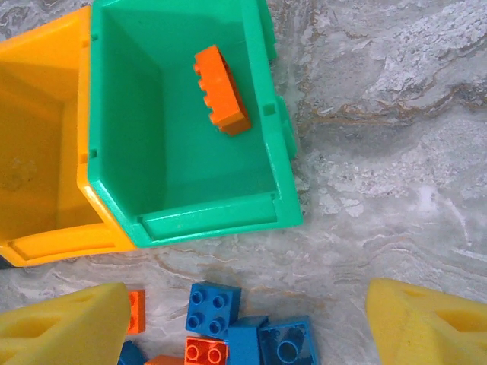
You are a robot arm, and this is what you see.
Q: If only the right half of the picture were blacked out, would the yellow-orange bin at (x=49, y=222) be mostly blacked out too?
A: no
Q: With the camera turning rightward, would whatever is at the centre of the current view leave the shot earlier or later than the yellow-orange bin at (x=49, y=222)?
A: later
